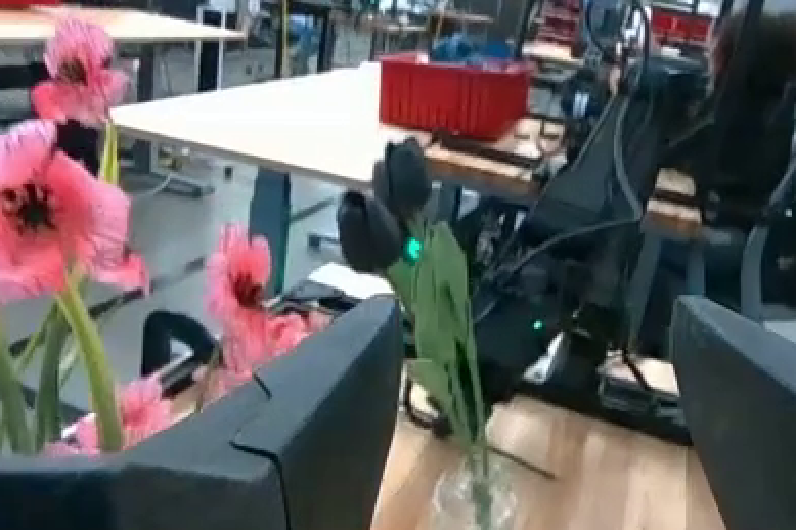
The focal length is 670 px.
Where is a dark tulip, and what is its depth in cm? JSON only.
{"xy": [365, 219], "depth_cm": 35.9}
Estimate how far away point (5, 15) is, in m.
2.85
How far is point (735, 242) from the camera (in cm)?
206.3
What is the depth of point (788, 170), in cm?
193.1
